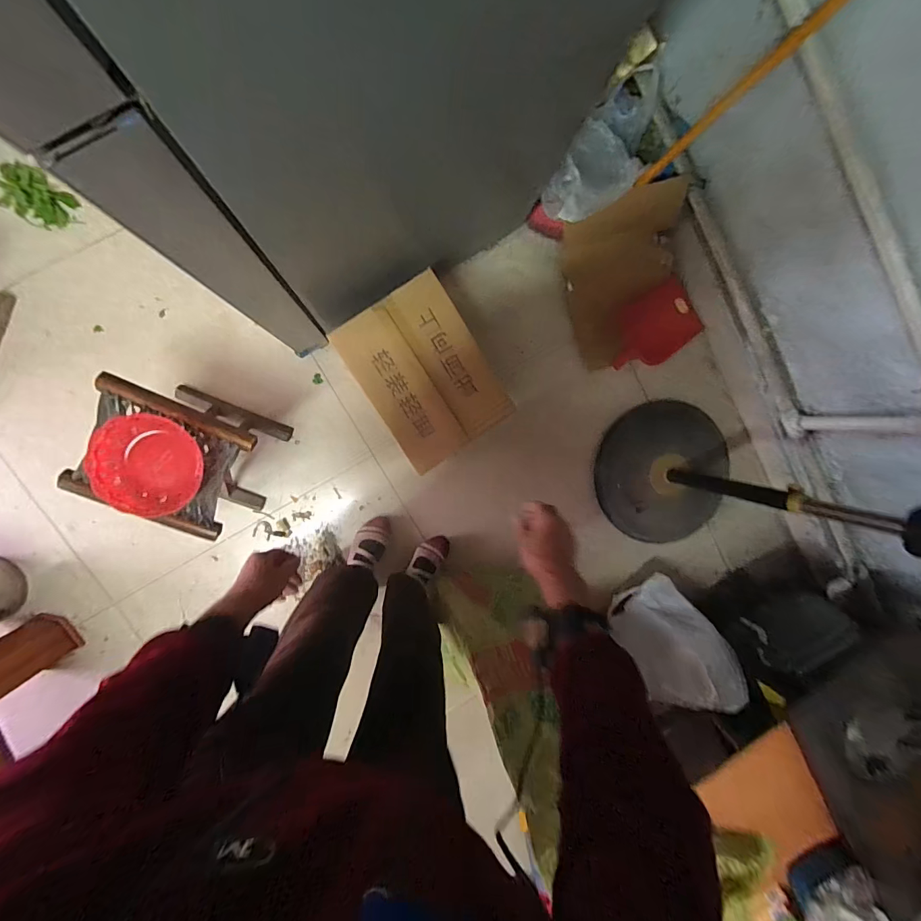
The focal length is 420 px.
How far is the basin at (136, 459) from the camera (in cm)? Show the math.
Edges: (82, 465), (204, 465)
Actual size ≈ 23.7 cm
Apparent size = 204 - 82 = 122 px
Distance = focal length * actual size / apparent size = 420 * 23.7 / 122 = 81.6 cm
